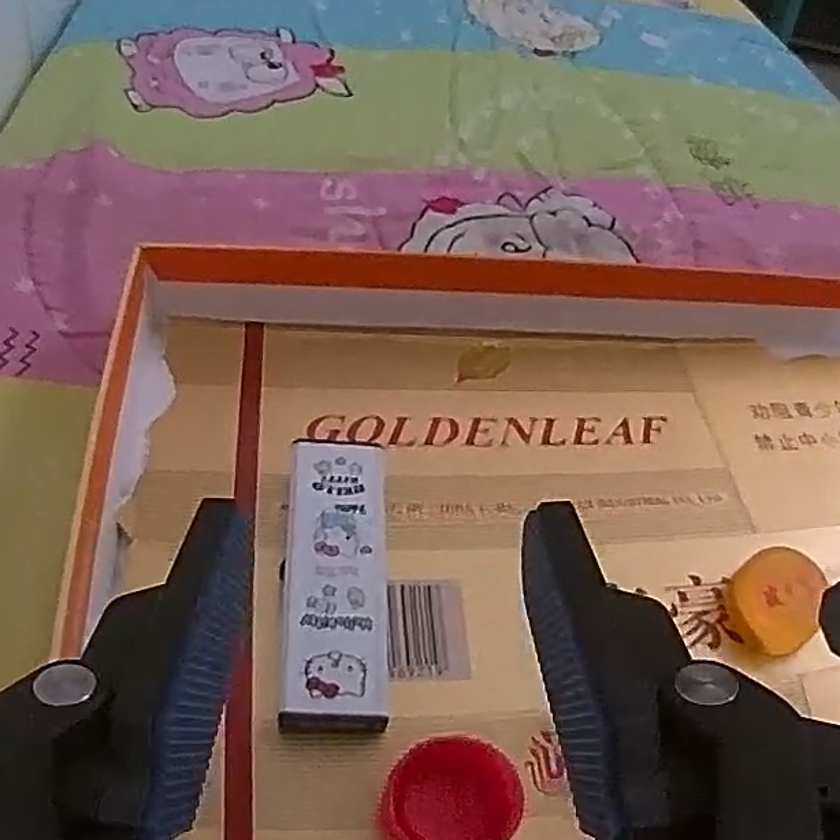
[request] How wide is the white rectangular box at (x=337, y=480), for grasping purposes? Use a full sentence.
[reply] The white rectangular box at (x=337, y=480) is roughly 2.5 cm across.
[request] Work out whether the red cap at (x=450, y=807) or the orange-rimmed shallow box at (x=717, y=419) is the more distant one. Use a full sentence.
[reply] Of the two, the red cap at (x=450, y=807) and the orange-rimmed shallow box at (x=717, y=419), the farther is the orange-rimmed shallow box.
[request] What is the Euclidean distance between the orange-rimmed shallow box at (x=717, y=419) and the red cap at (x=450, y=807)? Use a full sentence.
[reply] The estimated distance from the red cap at (x=450, y=807) to the orange-rimmed shallow box at (x=717, y=419) is 16.2 cm.
